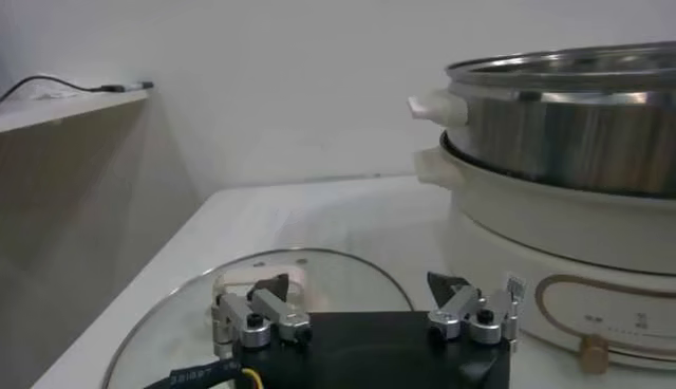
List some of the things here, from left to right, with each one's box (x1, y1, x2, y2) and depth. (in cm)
- glass pot lid: [102, 248, 413, 389], 35.3 cm
- stainless steel steamer pot: [409, 42, 676, 198], 20.8 cm
- white electric cooker: [415, 147, 676, 372], 24.3 cm

